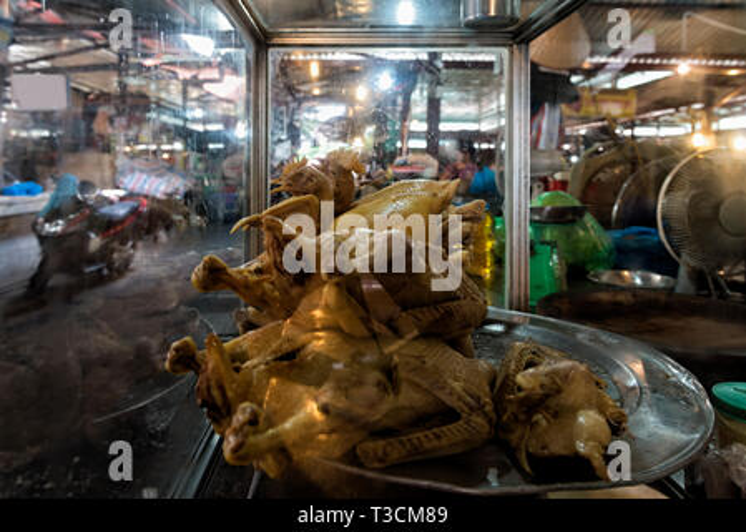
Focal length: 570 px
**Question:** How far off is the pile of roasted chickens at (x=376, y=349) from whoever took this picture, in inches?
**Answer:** 20.7 inches from the camera.

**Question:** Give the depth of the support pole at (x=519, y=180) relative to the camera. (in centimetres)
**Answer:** 96.9 centimetres, roughly.

